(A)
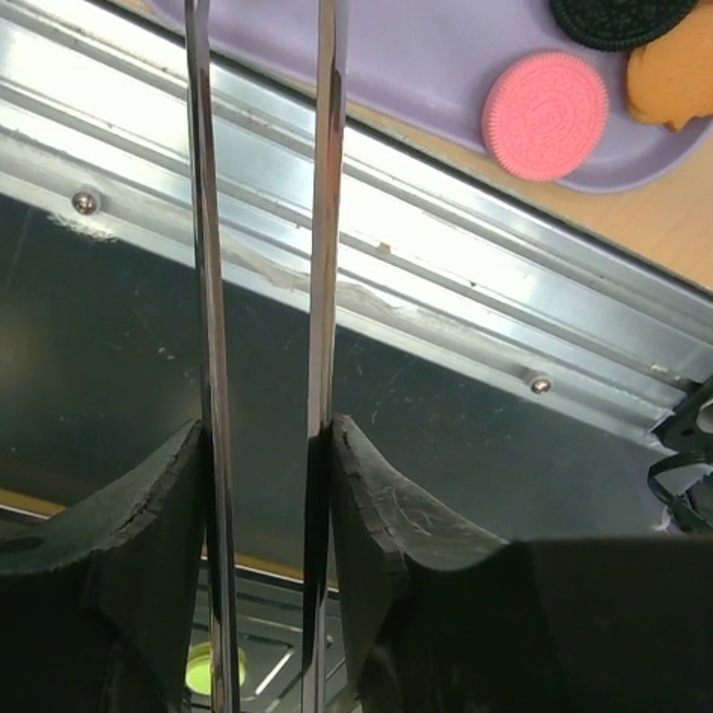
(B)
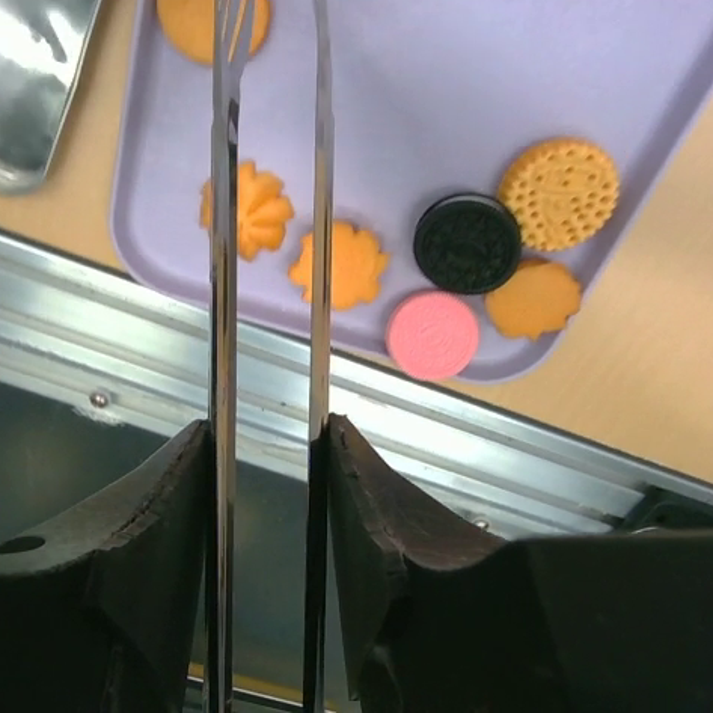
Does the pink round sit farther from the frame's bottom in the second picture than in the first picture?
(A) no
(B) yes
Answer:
A
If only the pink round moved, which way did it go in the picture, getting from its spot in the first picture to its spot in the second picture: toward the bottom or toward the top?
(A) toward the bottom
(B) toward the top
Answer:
A
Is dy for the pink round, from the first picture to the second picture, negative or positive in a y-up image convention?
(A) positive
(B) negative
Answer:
B
